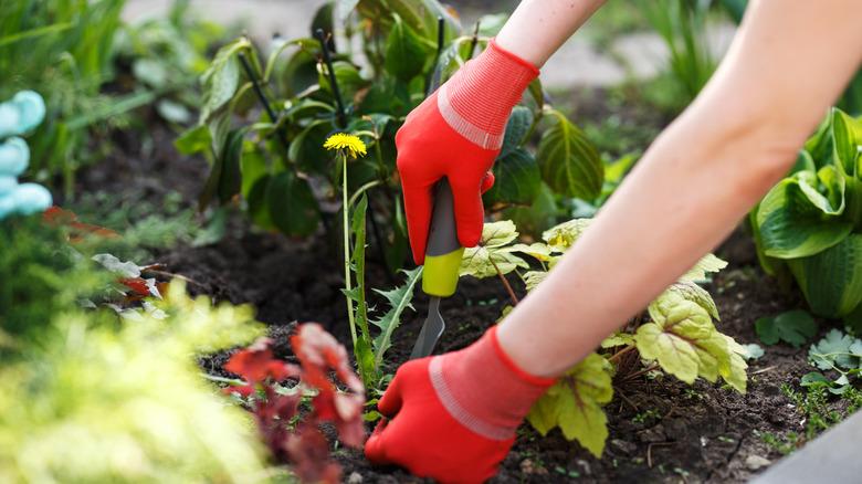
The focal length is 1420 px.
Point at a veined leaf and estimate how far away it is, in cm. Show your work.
Position in the image: (690, 343)
Endpoints: (649, 312), (745, 380)
Span in the image = sqrt((745 - 649)**2 + (380 - 312)**2) = 118 px
Real span ~ 9.5 cm
Depth = focal length * real span / span in the image = 1420 * 9.5 / 118 = 114.3 cm
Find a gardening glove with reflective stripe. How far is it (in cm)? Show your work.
Position in the image: (460, 141)
Endpoints: (413, 256), (502, 49)
Span in the image = sqrt((502 - 413)**2 + (256 - 49)**2) = 225 px
Real span ~ 19.1 cm
Depth = focal length * real span / span in the image = 1420 * 19.1 / 225 = 120.5 cm
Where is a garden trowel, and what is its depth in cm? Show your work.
Position in the image: (439, 266)
Endpoints: (428, 355), (448, 182)
Span in the image = sqrt((448 - 428)**2 + (355 - 182)**2) = 174 px
Real span ~ 14.8 cm
Depth = focal length * real span / span in the image = 1420 * 14.8 / 174 = 120.8 cm
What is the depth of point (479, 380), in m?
1.069
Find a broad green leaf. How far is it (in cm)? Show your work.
Position in the image: (578, 404)
Endpoints: (564, 434), (601, 357)
Span in the image = sqrt((601 - 564)**2 + (434 - 357)**2) = 85 px
Real span ~ 6.7 cm
Depth = focal length * real span / span in the image = 1420 * 6.7 / 85 = 111.9 cm
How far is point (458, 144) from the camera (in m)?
1.196
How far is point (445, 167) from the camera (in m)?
1.204
